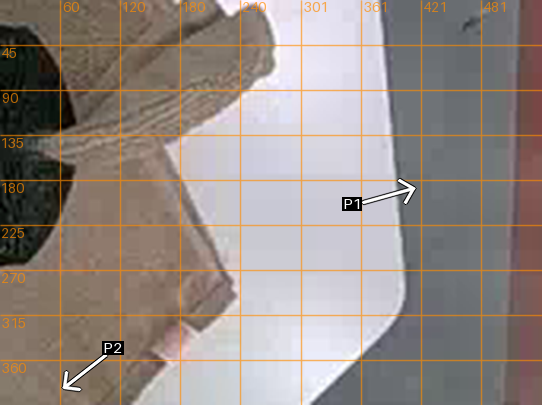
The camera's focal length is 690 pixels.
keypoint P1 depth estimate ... 7.6 feet
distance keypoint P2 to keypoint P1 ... 6.5 feet
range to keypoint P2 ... 1.5 feet
